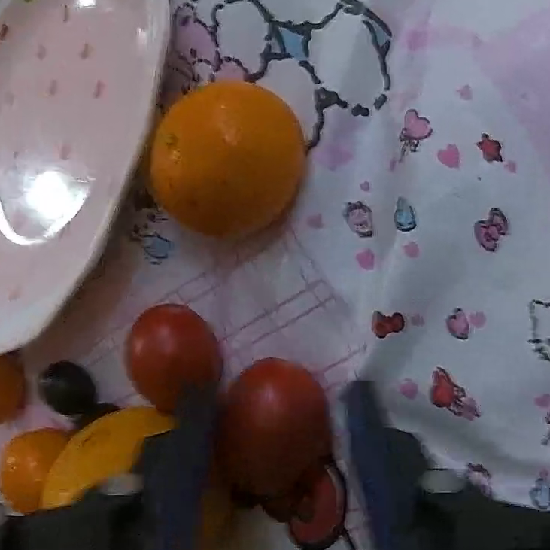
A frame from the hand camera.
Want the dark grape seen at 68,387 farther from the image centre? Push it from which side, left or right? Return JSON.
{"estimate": "right"}
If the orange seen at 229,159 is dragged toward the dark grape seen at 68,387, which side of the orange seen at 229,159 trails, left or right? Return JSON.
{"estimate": "right"}
